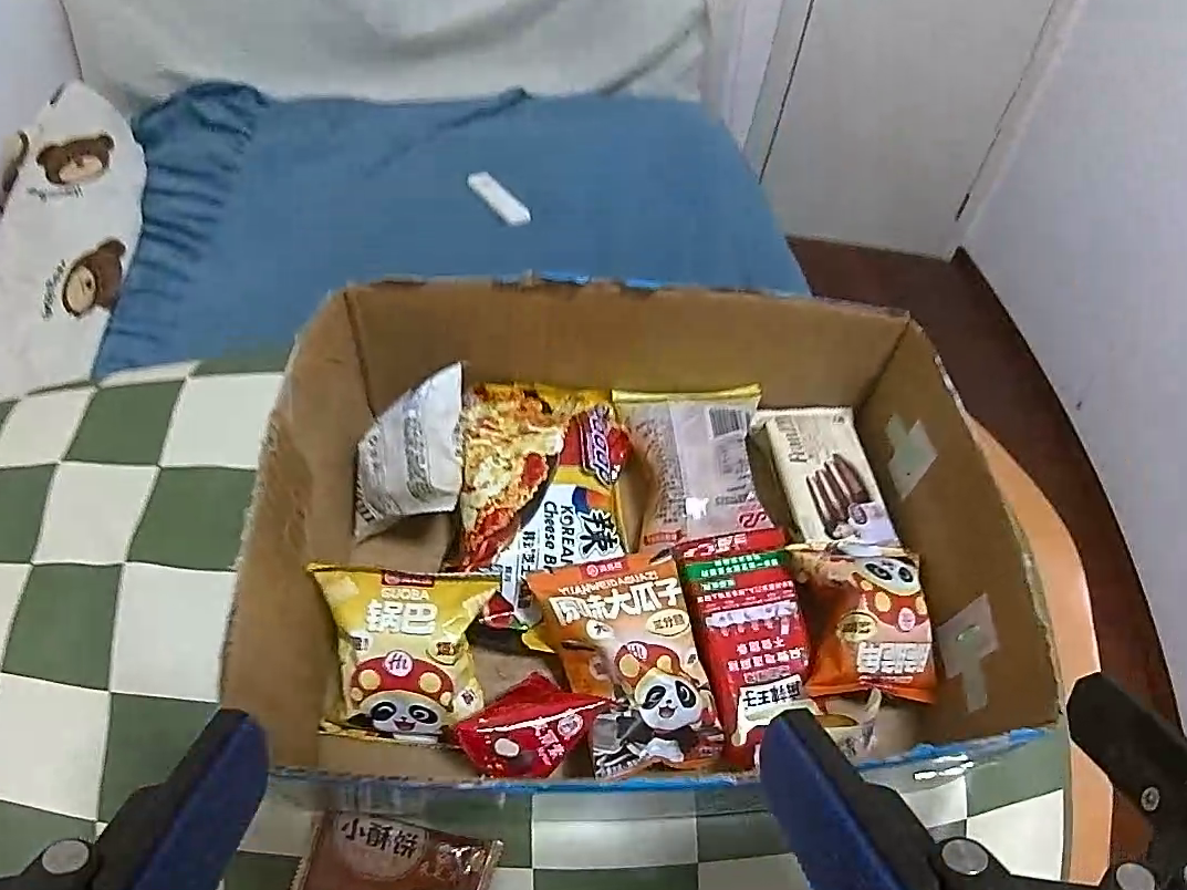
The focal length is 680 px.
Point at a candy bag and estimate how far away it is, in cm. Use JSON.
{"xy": [409, 680], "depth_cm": 27.3}
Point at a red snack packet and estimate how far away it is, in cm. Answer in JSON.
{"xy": [533, 724], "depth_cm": 27.0}
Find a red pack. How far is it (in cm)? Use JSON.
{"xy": [755, 644], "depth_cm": 30.9}
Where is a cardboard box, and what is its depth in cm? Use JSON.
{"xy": [373, 340], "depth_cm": 35.3}
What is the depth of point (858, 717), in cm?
29.1
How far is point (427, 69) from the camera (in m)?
1.238
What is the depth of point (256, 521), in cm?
24.9
